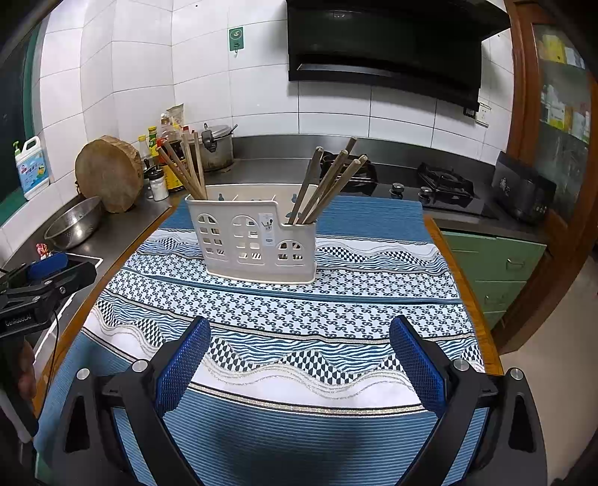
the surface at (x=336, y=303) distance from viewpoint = 0.333 meters
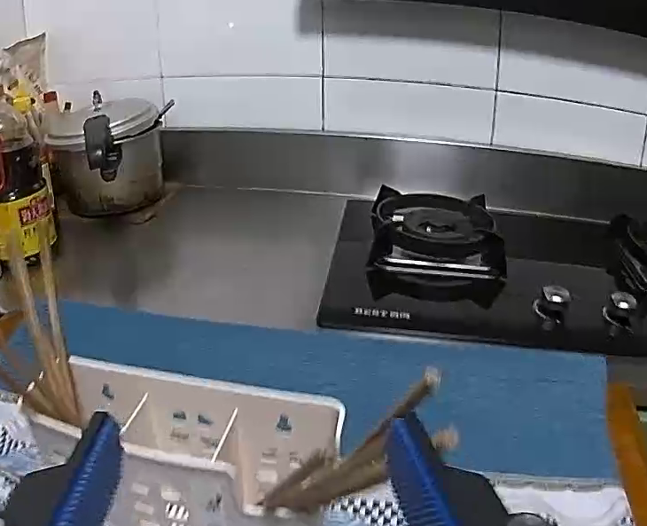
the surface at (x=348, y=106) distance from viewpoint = 1.008 meters
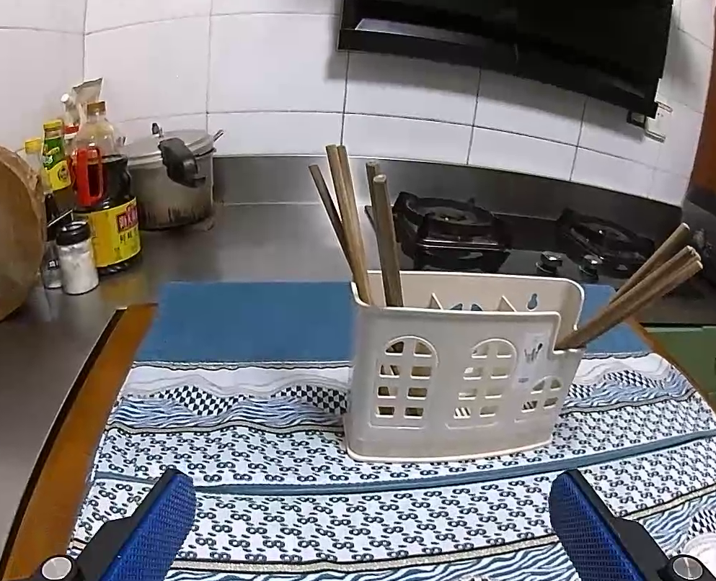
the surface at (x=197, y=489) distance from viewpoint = 0.301 meters
